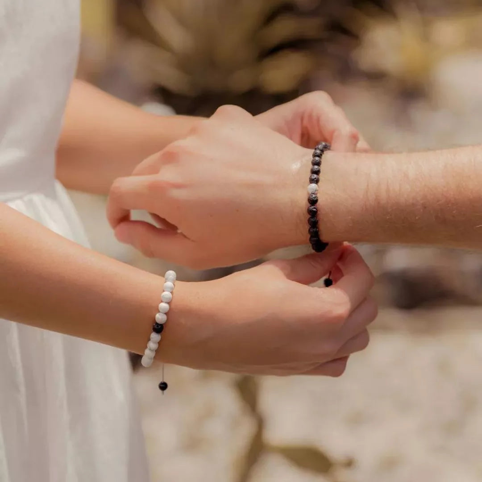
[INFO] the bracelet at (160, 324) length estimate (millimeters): 77
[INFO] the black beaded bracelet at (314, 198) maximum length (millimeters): 76
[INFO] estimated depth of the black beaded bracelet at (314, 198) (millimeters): 565
